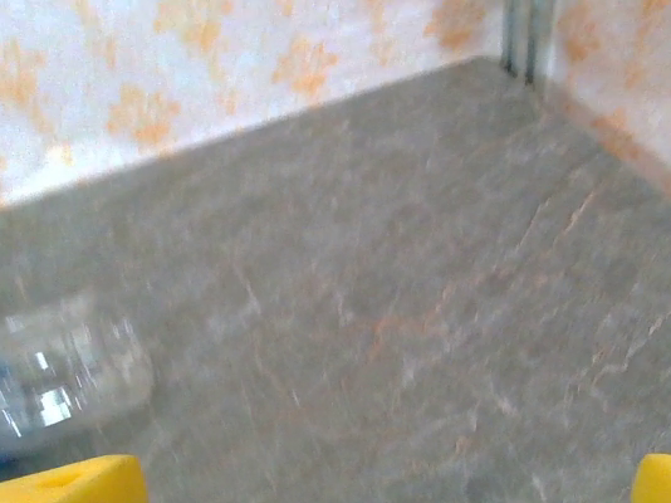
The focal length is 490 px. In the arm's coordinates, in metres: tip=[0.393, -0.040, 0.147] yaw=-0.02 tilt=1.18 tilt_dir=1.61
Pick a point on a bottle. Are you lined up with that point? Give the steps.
Bottle: pixel (64, 366)
Going straight down, the gripper lands: below the image
Gap right in the image ≈ -0.164 m
Gap up in the image ≈ 0.090 m
Image right, in the arm's axes = (cos(yaw), sin(yaw)) = (cos(-0.02), sin(-0.02)) = (1.000, -0.020)
Image up, in the arm's axes = (-sin(yaw), cos(yaw)) = (0.020, 1.000)
Move = gap right · image right + gap up · image up = -0.164 · (1.000, -0.020) + 0.090 · (0.020, 1.000) = (-0.162, 0.093) m
New position = tip + move = (0.393, -0.040) + (-0.162, 0.093) = (0.231, 0.053) m
Length of the move = √((-0.162)² + 0.093²) = 0.187 m
Lined up (within 0.02 m)? 0.187 ≥ 0.02, so no
